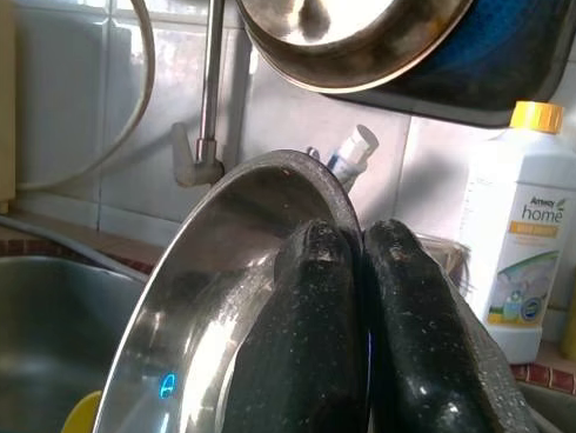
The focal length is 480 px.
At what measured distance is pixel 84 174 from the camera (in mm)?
631

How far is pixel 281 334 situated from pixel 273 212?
0.390 ft

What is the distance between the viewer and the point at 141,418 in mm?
195

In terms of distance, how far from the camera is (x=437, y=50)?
420mm

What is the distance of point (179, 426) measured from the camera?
0.633ft

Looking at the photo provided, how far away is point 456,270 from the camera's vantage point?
1.392 ft

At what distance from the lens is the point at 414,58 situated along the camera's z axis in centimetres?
42.2

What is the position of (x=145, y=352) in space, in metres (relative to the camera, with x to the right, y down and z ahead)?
(-0.062, 0.059, 0.206)

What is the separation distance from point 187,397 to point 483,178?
325 millimetres

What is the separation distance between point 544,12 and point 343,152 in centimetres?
21.2

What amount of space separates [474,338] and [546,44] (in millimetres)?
430

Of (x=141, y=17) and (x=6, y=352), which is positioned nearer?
(x=141, y=17)

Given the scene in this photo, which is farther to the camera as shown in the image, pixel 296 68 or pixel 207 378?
pixel 296 68

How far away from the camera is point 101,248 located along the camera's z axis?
0.58m

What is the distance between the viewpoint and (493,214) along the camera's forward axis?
39.6 centimetres

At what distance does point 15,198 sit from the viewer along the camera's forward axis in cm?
67.2

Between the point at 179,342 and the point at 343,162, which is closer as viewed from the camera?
the point at 179,342

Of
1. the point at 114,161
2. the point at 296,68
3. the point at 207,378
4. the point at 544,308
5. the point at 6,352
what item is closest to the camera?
the point at 207,378

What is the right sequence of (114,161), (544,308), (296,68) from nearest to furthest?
(544,308) → (296,68) → (114,161)

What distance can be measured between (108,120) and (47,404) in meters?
0.34

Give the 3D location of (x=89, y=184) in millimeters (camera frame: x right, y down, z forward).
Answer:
(-264, -43, 637)

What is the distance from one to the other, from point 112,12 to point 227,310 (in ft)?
1.71

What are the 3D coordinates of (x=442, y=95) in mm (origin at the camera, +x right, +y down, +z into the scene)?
(148, -116, 443)
